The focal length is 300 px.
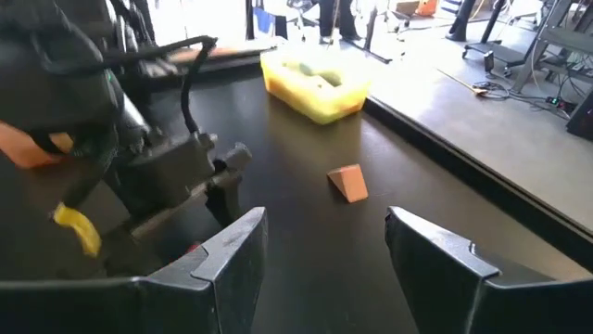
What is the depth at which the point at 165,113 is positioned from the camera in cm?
50.9

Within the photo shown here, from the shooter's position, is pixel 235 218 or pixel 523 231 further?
pixel 523 231

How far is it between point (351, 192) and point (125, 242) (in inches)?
9.67

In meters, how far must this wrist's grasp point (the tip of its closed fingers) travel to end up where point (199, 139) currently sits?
0.164

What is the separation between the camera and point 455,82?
283.0cm

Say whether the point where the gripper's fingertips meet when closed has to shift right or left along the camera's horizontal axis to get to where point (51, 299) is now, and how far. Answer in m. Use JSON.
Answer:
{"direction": "left", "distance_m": 0.041}

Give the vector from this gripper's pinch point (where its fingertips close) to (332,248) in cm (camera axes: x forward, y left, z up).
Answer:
(21.2, -2.1, -6.8)

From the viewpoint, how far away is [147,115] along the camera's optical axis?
50.3 cm

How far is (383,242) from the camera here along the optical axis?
331 millimetres

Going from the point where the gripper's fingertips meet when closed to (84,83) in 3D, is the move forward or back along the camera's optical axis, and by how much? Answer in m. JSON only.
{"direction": "forward", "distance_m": 0.072}

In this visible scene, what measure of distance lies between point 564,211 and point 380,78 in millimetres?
1754

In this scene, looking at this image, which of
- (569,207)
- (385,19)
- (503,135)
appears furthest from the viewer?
(385,19)

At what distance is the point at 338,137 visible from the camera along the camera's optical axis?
485mm

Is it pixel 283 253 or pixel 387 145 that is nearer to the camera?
pixel 283 253

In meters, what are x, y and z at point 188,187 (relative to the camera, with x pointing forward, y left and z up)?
(0.233, 0.089, -0.016)

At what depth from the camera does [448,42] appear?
146.69 inches

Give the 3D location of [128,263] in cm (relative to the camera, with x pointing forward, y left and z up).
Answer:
(23.9, 13.9, -7.7)

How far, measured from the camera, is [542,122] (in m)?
2.329

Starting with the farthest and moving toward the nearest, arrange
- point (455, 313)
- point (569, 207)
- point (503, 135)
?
point (503, 135) > point (569, 207) > point (455, 313)

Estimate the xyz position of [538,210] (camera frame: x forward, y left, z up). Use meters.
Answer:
(0.360, -0.284, -0.052)

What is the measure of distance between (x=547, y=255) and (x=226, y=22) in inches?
127.64

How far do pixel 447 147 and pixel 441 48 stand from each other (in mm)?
3663

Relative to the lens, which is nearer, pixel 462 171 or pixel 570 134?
pixel 462 171

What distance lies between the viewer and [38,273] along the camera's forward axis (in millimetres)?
280

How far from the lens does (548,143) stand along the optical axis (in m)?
2.096

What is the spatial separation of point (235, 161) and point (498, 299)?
0.894 feet

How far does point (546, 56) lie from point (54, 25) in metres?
3.665
